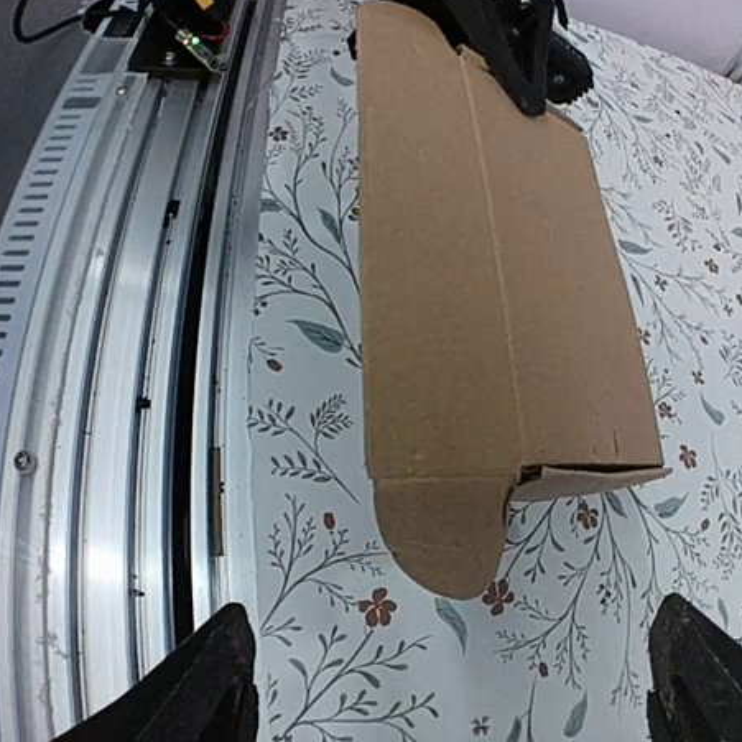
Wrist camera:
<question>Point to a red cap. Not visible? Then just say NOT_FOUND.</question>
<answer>NOT_FOUND</answer>
